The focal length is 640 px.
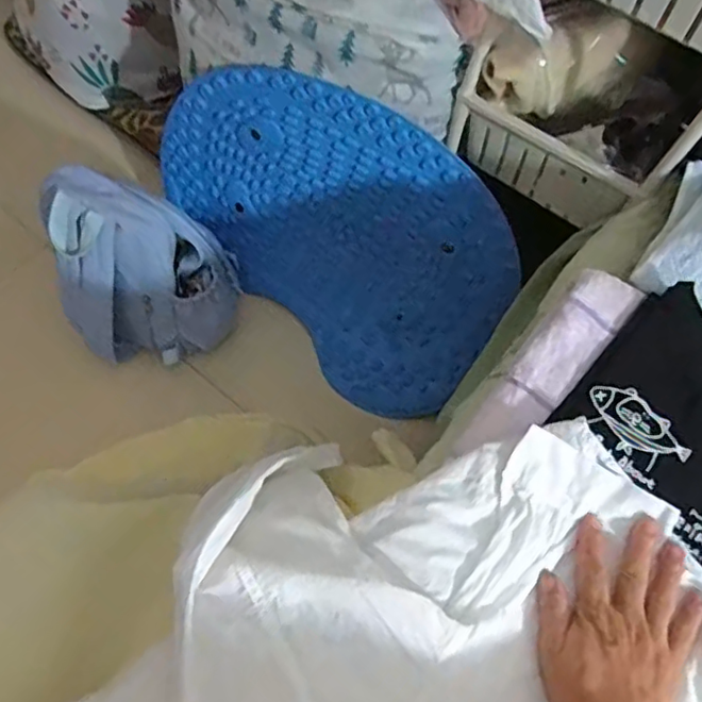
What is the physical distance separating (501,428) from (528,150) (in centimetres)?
42.2

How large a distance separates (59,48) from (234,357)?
28.02 inches

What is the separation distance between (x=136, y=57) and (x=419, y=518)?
114.7 centimetres

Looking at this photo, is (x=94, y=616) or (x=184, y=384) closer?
(x=94, y=616)

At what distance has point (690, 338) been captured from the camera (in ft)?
1.870

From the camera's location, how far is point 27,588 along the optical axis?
439 mm

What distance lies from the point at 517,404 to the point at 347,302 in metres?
0.565

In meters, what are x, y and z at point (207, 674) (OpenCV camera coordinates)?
(-0.086, 0.194, 0.382)

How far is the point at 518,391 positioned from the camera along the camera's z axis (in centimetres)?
56.6

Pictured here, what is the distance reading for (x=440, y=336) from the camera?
101.6cm

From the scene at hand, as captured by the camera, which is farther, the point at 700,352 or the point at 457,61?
the point at 457,61

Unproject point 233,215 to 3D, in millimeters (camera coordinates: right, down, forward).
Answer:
(-203, -234, 1100)

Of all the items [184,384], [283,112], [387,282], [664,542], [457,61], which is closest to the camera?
[664,542]

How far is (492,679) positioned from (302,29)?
72.7 centimetres

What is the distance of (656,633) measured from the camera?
18.12 inches

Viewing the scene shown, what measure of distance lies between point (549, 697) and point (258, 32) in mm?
808

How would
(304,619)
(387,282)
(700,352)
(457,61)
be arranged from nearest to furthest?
(304,619)
(700,352)
(457,61)
(387,282)

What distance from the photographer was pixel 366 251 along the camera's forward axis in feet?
3.343

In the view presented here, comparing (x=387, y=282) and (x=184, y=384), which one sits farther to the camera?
(x=184, y=384)

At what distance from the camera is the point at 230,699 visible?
1.232ft

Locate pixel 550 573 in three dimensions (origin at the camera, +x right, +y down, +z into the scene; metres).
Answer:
(0.153, 0.171, 0.490)

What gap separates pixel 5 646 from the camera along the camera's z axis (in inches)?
16.53

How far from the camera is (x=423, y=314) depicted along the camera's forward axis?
101.9cm
